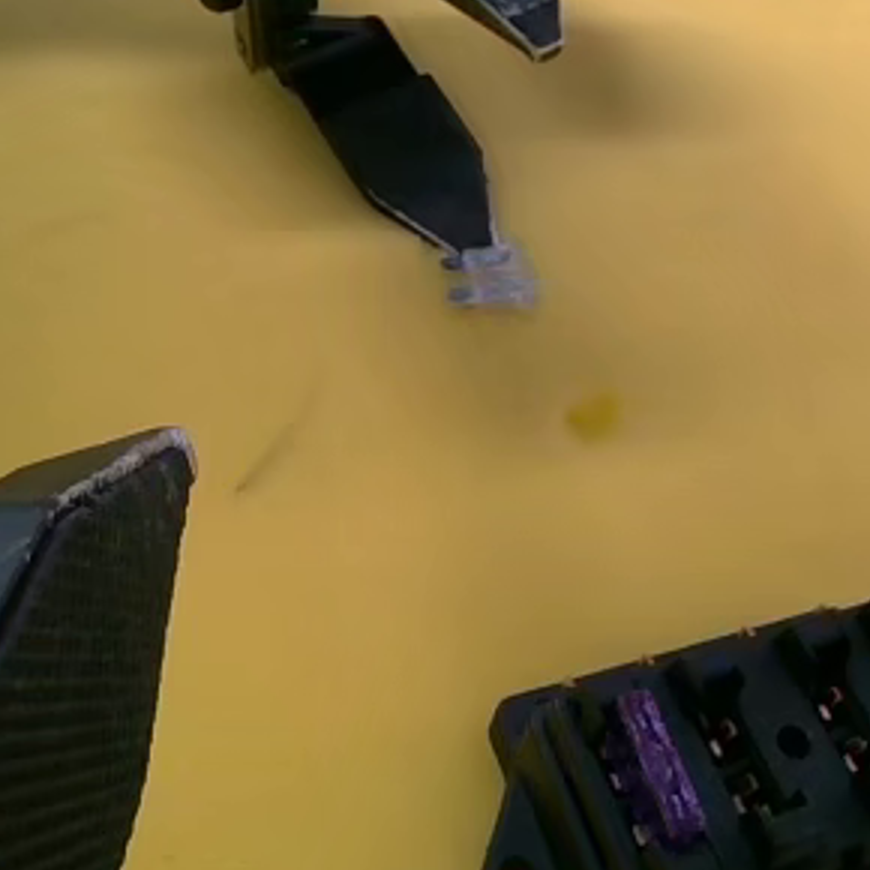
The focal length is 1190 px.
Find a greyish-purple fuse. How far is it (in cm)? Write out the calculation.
Pixel: (643, 751)
Opposite edges: (618, 697), (683, 848)
Apparent size = sqrt((683 - 618)**2 + (848 - 697)**2) = 164 px
Physical size ~ 2.1 cm
Depth = focal length * physical size / apparent size = 1190 * 2.1 / 164 = 15.2 cm
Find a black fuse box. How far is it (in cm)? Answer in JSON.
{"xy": [748, 817], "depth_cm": 15.6}
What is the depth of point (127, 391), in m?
0.22
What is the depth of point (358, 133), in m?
0.28
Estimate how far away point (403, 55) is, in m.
0.29
